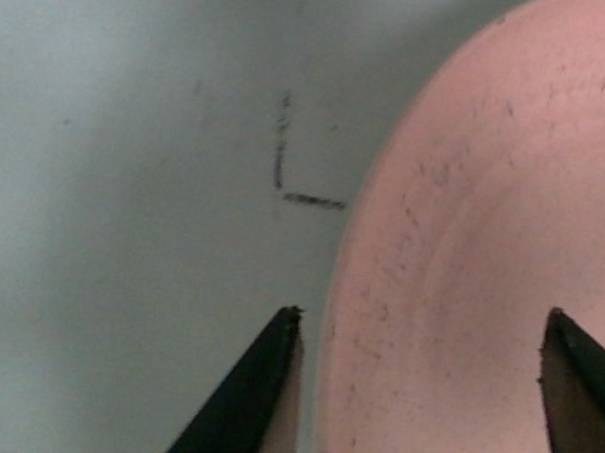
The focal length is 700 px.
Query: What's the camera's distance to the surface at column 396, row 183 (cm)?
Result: 16.5 cm.
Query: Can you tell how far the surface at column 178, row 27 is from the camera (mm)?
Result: 185 mm from the camera.
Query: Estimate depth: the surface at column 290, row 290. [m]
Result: That's 0.179 m.
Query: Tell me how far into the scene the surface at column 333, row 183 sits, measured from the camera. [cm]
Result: About 18.8 cm.
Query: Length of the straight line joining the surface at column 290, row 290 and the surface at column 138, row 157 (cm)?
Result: Around 5.1 cm.
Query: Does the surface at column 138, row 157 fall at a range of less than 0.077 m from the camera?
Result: no
